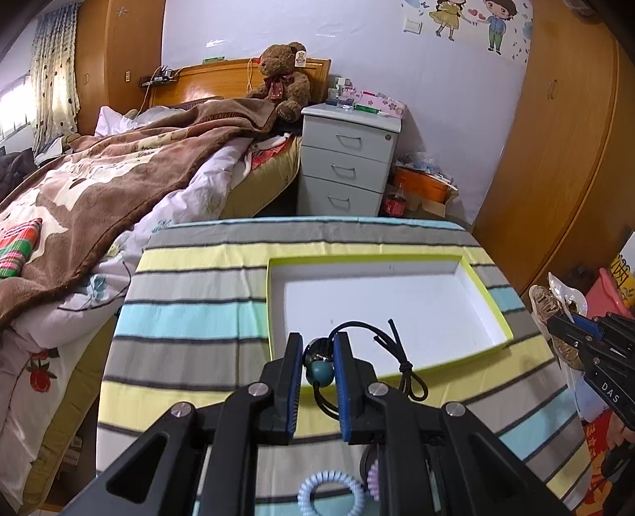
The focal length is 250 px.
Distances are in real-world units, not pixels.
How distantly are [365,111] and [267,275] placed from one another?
3.599 feet

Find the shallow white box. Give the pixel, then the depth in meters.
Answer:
[386, 296], 0.298 meters

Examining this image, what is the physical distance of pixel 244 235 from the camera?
1.174 feet

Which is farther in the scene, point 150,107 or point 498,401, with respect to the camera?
point 150,107

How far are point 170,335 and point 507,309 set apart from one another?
453mm

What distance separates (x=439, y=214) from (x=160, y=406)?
4.239 feet

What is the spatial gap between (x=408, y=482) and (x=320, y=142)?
42.41 inches

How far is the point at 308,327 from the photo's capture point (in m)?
0.253

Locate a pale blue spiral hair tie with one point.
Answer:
(331, 495)

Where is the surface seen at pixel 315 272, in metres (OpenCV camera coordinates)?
(-0.002, 0.017, 0.303)

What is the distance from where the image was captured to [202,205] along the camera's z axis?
55.5 cm

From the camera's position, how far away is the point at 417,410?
0.208ft

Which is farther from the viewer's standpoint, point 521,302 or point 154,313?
point 521,302

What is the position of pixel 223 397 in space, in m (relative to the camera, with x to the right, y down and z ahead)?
(-0.083, 0.121, 0.186)

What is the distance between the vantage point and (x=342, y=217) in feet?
1.375

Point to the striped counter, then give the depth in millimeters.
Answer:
(188,320), 241 millimeters

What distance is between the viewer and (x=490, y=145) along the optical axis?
3.558ft

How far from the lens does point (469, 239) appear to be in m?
0.434

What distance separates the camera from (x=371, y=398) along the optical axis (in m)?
0.069

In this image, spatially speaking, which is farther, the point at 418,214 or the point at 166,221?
the point at 418,214

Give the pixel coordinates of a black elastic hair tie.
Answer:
(399, 354)
